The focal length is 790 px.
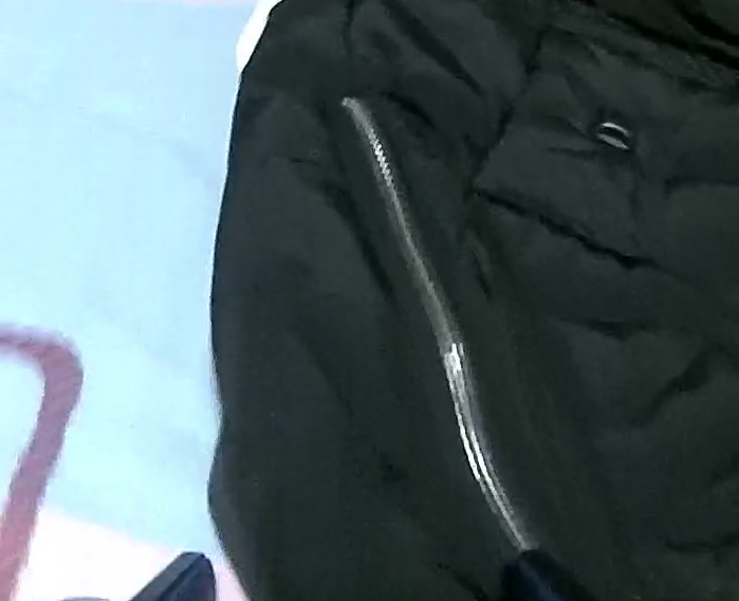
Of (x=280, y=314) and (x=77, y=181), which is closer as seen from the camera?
(x=280, y=314)

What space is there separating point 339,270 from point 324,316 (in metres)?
0.016

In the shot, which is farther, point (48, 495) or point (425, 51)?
point (425, 51)

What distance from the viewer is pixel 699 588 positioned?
0.567 ft

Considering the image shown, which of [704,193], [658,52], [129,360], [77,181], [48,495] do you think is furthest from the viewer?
[658,52]

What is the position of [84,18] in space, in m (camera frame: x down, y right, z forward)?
(-0.133, -0.131, 0.332)

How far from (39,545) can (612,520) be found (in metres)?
0.139

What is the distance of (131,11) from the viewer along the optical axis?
1.132ft

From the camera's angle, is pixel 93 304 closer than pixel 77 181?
Yes

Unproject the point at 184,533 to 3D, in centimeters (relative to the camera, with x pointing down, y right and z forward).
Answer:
(5.5, -4.5, 18.0)

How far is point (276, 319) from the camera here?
19.2cm

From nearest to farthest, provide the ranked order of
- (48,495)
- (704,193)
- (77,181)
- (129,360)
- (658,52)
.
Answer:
1. (48,495)
2. (129,360)
3. (77,181)
4. (704,193)
5. (658,52)

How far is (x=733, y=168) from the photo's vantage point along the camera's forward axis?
0.314 meters

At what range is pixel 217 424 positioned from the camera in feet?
0.667

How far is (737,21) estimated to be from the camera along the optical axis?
38.7cm

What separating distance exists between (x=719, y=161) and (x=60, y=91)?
27.4 cm

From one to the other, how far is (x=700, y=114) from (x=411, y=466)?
25.2 centimetres

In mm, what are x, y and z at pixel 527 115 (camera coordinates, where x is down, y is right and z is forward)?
(-75, 63, 307)

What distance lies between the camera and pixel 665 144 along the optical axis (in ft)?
1.024

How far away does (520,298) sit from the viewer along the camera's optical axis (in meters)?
0.232

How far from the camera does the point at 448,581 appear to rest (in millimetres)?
143

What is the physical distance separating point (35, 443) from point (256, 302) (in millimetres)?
68

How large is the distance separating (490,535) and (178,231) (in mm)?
148
